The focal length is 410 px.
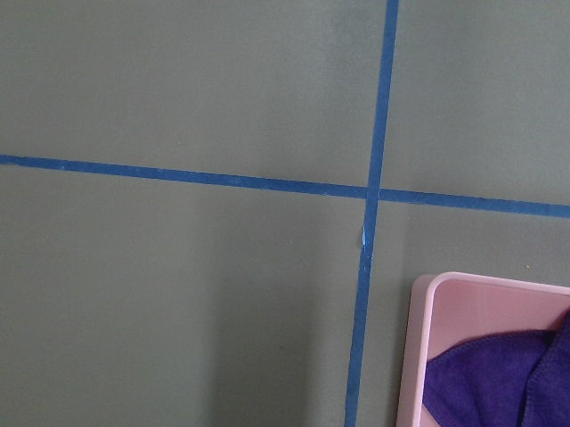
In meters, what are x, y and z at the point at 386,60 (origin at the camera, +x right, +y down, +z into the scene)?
(0.087, -0.131, 0.356)

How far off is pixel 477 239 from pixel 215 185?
0.23m

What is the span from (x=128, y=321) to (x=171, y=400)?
80 millimetres

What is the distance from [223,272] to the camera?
364mm

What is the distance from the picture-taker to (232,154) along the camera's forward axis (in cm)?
36.9

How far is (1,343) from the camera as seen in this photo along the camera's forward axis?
38.7 centimetres

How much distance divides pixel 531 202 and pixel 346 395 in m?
0.22

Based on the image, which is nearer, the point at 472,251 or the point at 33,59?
the point at 472,251

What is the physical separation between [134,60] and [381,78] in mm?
229

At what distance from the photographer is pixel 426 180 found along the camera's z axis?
346 millimetres

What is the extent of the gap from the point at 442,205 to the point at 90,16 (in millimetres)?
371

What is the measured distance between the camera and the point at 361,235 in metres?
0.35

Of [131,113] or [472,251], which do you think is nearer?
[472,251]

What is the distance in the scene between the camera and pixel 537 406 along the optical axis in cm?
31.5

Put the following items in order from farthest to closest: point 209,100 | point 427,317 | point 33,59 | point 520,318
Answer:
point 33,59 > point 209,100 > point 520,318 > point 427,317

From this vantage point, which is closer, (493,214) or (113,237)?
(493,214)

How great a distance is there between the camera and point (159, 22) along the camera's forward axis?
0.39m

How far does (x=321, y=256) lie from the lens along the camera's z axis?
35.3 centimetres

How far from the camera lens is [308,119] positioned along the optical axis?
36.2cm

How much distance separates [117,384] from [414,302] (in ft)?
0.89

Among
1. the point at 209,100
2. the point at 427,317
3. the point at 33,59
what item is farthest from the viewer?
the point at 33,59

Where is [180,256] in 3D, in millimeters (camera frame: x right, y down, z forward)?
(-95, 40, 370)

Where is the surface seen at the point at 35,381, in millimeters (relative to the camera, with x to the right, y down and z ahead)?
(-233, 157, 380)
